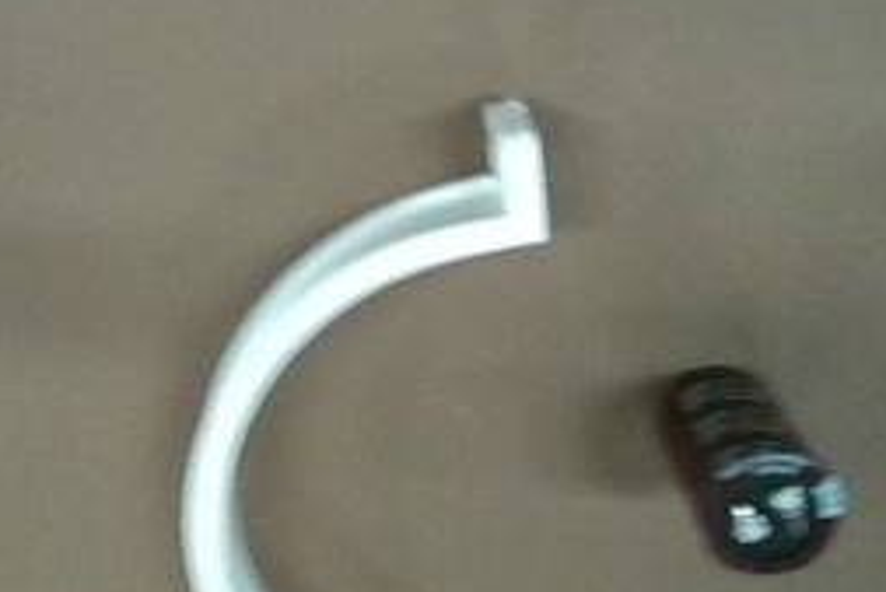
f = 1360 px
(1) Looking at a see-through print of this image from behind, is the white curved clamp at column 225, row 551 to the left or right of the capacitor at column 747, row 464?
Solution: right
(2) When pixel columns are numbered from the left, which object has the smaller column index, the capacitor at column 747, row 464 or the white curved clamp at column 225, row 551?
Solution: the white curved clamp
